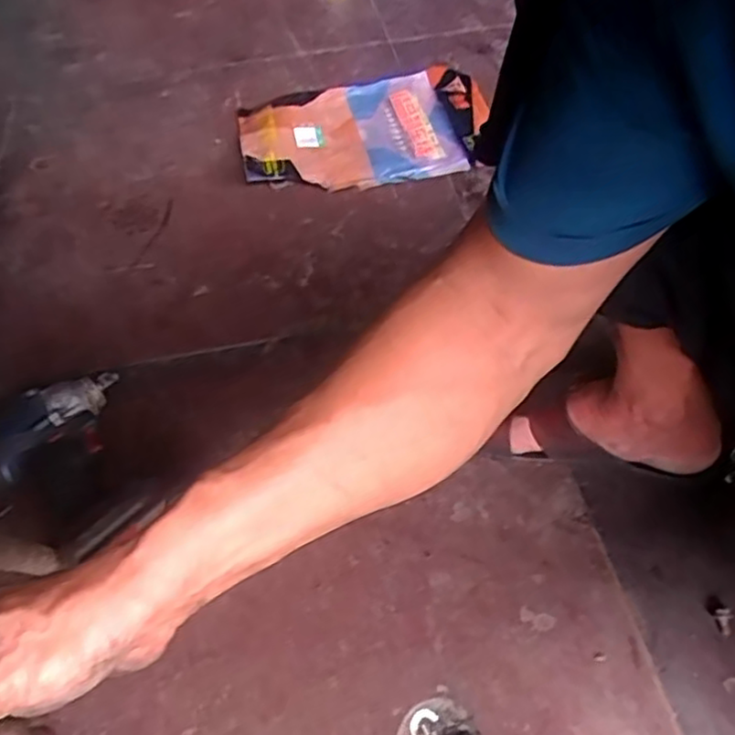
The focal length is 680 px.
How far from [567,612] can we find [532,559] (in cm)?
4.8

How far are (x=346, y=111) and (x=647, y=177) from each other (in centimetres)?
74.5

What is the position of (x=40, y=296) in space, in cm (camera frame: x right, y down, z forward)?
(-37.1, -8.1, 77.8)

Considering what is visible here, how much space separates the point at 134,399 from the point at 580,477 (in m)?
0.421

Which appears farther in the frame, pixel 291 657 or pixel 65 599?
pixel 291 657

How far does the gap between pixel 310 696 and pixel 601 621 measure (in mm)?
226

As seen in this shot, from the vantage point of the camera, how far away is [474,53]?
1.034 meters

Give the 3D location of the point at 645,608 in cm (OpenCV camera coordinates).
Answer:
(21.4, 18.5, 52.5)

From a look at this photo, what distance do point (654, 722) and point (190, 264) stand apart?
631mm

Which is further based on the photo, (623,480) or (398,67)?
(398,67)

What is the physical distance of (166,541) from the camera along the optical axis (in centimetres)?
30.2

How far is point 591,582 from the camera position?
53.9 centimetres

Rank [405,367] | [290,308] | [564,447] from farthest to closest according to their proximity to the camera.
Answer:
[290,308] → [564,447] → [405,367]

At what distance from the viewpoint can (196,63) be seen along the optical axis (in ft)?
3.402

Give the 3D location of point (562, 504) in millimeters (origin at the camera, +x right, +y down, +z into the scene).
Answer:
(166, 116, 582)

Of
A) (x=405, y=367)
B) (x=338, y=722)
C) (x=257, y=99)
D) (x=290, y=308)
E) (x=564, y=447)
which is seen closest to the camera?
(x=405, y=367)

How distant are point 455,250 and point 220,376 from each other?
1.346ft

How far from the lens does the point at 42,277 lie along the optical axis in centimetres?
79.7

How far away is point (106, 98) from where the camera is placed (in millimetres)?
1029

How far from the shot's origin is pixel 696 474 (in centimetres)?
56.9

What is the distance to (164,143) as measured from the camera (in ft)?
3.036

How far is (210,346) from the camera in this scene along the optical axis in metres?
0.714
